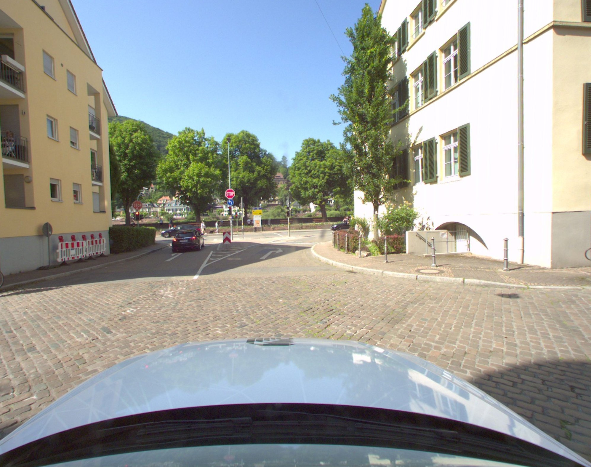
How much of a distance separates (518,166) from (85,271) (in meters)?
15.6

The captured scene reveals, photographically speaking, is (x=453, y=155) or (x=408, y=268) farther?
(x=453, y=155)

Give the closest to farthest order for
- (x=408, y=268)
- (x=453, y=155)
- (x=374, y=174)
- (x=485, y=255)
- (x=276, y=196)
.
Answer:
(x=408, y=268) → (x=485, y=255) → (x=453, y=155) → (x=374, y=174) → (x=276, y=196)

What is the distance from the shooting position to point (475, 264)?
9.24m

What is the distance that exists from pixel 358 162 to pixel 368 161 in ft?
2.10

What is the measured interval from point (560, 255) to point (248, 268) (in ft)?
30.0

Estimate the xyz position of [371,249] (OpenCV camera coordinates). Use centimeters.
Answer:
(332, 70, 1342)

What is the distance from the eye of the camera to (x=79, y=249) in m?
13.1

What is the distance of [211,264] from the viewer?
39.1 feet

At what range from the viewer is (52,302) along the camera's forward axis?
5.86 meters

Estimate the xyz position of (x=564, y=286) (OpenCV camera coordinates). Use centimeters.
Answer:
(589, 114, 708)

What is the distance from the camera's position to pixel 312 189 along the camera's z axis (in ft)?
158

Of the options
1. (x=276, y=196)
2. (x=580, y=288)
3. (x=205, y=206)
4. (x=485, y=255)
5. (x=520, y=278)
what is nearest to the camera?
(x=580, y=288)

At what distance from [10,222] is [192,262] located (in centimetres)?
672

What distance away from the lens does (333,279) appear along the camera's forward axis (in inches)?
321

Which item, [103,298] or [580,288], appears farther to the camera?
[580,288]

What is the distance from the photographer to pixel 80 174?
13.8 metres

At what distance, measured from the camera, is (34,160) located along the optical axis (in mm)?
10709

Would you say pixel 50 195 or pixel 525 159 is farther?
pixel 50 195

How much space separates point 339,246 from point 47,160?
1415 cm

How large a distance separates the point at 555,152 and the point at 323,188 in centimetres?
4105

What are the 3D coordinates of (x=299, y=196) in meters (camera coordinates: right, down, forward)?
(0.48, -6.91, 54.64)

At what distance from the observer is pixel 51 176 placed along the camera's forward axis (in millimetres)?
11648
